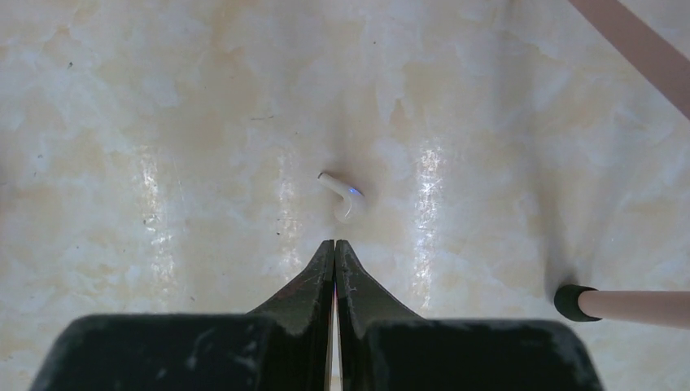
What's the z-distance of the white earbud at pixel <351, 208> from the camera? 20.0 cm.
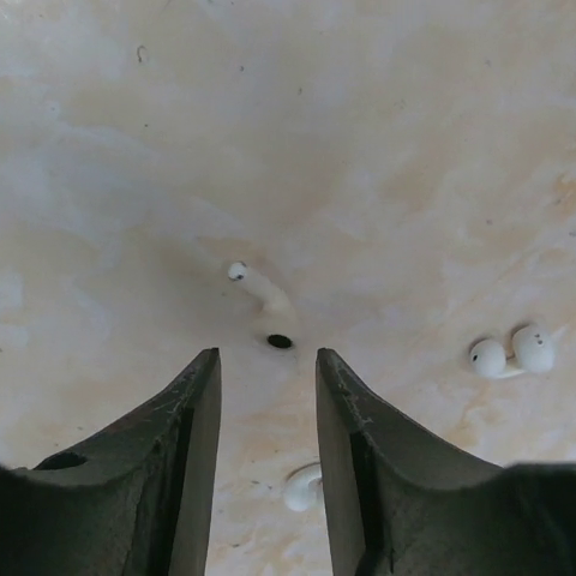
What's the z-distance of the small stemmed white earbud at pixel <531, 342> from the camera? 17.6 cm.
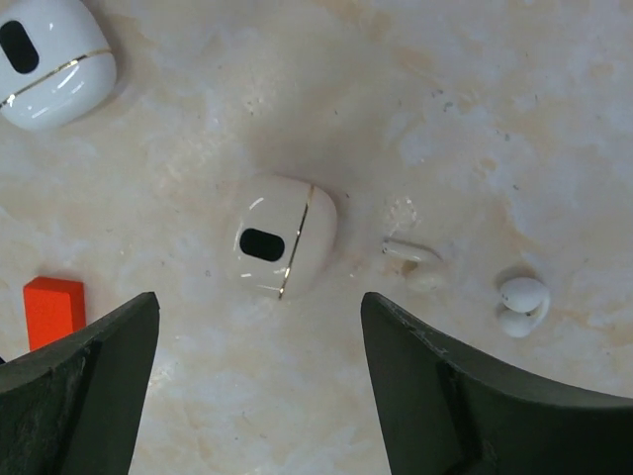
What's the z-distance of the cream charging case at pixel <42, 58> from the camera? 15.9 cm.
